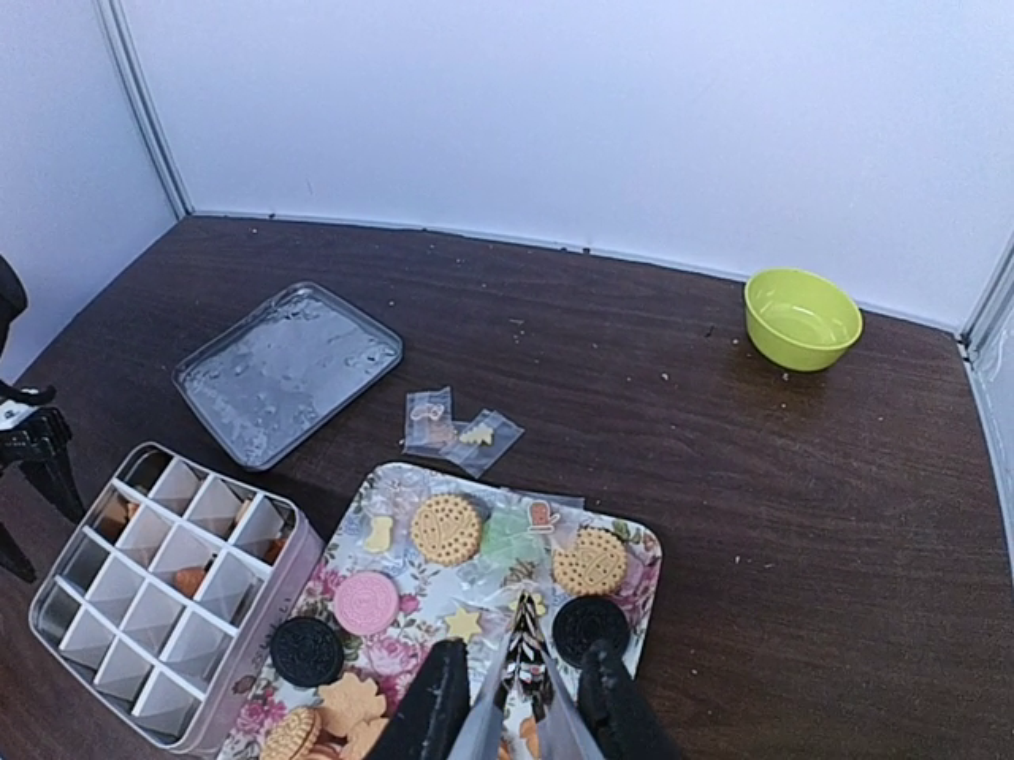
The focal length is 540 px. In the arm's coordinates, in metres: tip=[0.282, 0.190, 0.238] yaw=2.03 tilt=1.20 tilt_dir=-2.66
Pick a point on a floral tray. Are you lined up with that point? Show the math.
Floral tray: pixel (512, 561)
Spot straight below the gripper: (552, 755)
Error right in the picture ≈ -0.020 m
Error up in the picture ≈ 0.122 m
Picture right, in the arm's axes = (cos(yaw), sin(yaw)) = (cos(2.03), sin(2.03)) = (-0.443, 0.896)
Picture up, in the arm's axes = (-sin(yaw), cos(yaw)) = (-0.896, -0.443)
Move = error right × picture right + error up × picture up = -0.020 × (-0.443, 0.896) + 0.122 × (-0.896, -0.443) = (-0.100, -0.072) m
Goal = tip + move = (0.282, 0.190) + (-0.100, -0.072) = (0.182, 0.118) m
Distance to move = √((-0.100)² + (-0.072)²) = 0.123 m
Lined up (within 0.02 m)? 0.123 ≥ 0.02, so no
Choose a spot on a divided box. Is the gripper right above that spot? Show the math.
Divided box: pixel (170, 657)
Spot straight below the gripper: (552, 755)
Error right in the picture ≈ -0.225 m
Error up in the picture ≈ 0.030 m
Picture right, in the arm's axes = (cos(yaw), sin(yaw)) = (cos(2.03), sin(2.03)) = (-0.443, 0.896)
Picture up, in the arm's axes = (-sin(yaw), cos(yaw)) = (-0.896, -0.443)
Move = error right × picture right + error up × picture up = -0.225 × (-0.443, 0.896) + 0.030 × (-0.896, -0.443) = (0.073, -0.215) m
Goal = tip + move = (0.282, 0.190) + (0.073, -0.215) = (0.355, -0.025) m
Distance to move = √(0.073² + (-0.215)²) = 0.227 m
Lined up (within 0.02 m)? 0.227 ≥ 0.02, so no
